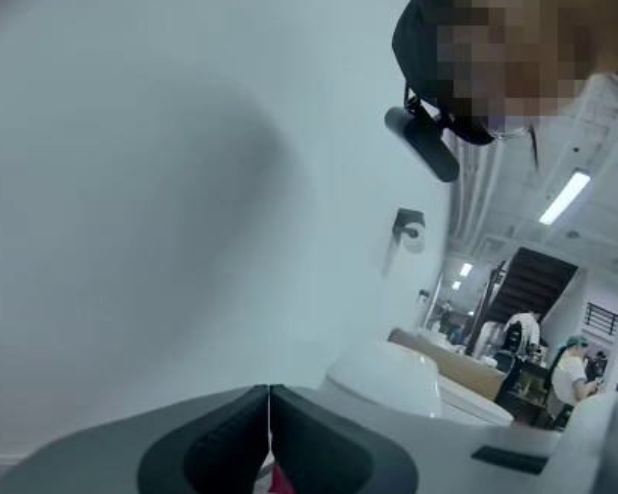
> Which of the spot at [122, 238] and the spot at [454, 309] is at the greater distance from the camera? Answer in a sentence.
Given the spot at [122, 238] and the spot at [454, 309], the farther one from the lens is the spot at [454, 309].
> Kindly provide the distance between the spot at [180, 237] and the spot at [222, 374]. Answer in a sentence.
The estimated distance from the spot at [222, 374] to the spot at [180, 237] is 0.244 meters.
> Please identify which of the spot at [222, 374] and the spot at [457, 152] is nearest the camera. Answer in a sentence.
Of the two, the spot at [222, 374] and the spot at [457, 152], the one nearest the camera is the spot at [222, 374].
> Is the spot at [180, 371] or is the spot at [266, 351] the farther one from the camera? Answer in a sentence.
Comparing the spot at [180, 371] with the spot at [266, 351], the object at greater depth is the spot at [266, 351].
> Say the depth of the spot at [180, 237]. Answer in a sentence.
The depth of the spot at [180, 237] is 0.231 meters.
> Checking: how far is the spot at [454, 309] from the spot at [122, 238]? Answer in a sentence.
The distance of the spot at [454, 309] from the spot at [122, 238] is about 6.098 meters.
